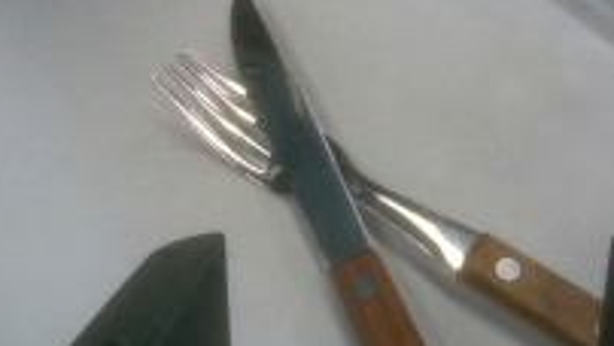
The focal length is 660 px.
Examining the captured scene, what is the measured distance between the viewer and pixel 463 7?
0.716 feet

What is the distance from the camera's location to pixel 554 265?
6.55 inches

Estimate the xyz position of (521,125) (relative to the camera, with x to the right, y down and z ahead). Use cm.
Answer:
(6.3, -1.4, 19.1)

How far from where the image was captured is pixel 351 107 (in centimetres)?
20.4

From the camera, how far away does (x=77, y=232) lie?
0.196 metres

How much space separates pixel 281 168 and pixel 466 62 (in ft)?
0.221

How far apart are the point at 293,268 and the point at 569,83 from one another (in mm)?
100

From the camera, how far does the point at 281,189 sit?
0.190 m

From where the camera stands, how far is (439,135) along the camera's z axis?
0.194 meters

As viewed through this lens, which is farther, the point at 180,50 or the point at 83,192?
the point at 180,50

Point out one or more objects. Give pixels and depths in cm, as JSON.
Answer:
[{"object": "fork", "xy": [220, 110], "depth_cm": 21.0}, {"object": "wooden-handled knife", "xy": [299, 156], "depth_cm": 18.7}]

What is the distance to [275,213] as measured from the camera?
0.188 metres

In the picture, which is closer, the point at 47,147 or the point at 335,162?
the point at 335,162

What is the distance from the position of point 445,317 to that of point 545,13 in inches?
4.26

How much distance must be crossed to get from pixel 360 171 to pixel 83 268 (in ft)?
0.271

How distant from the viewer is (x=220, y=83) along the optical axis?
0.214 metres

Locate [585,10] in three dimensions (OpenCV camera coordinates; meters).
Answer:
(0.089, -0.052, 0.210)

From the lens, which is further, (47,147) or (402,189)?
(47,147)
